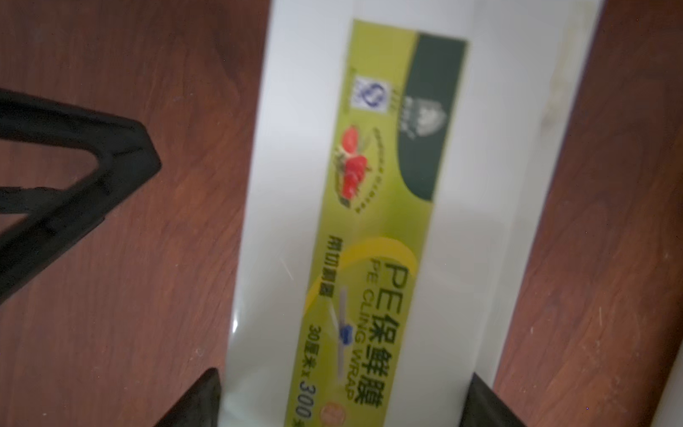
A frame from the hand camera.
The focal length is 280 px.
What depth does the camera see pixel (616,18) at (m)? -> 0.149 m
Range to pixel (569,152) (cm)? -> 15.5 cm
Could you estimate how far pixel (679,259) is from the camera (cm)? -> 15.5 cm
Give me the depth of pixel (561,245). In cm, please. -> 15.9 cm
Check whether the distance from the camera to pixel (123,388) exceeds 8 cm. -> yes
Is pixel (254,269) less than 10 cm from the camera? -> yes
